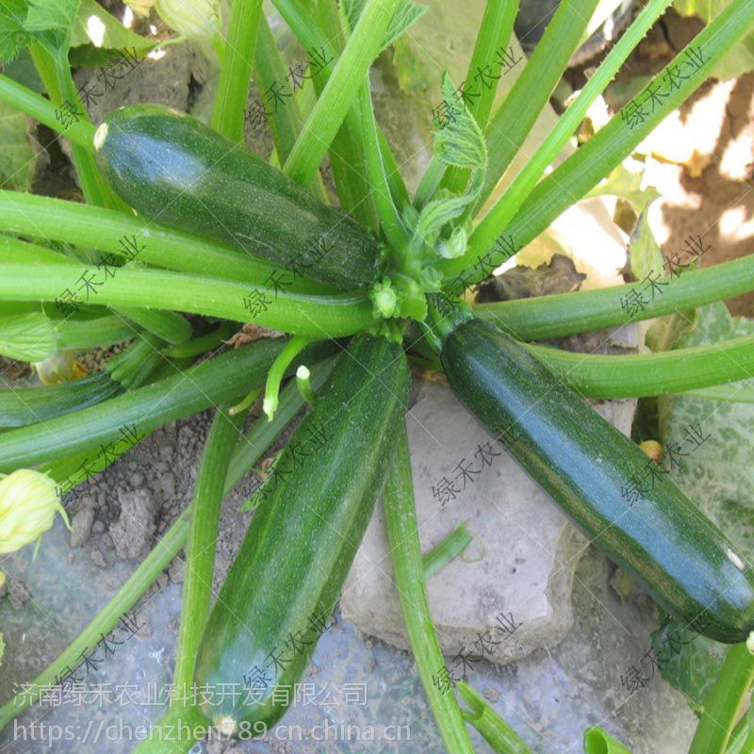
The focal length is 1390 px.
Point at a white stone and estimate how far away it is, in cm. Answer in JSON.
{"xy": [499, 535], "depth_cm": 80.0}
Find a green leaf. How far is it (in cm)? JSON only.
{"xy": [688, 660], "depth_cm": 80.6}
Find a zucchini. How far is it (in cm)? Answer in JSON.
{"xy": [302, 542], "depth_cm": 67.3}
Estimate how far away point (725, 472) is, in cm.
84.8
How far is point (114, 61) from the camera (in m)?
0.89
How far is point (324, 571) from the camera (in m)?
0.67
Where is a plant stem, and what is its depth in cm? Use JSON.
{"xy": [204, 542], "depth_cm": 74.2}
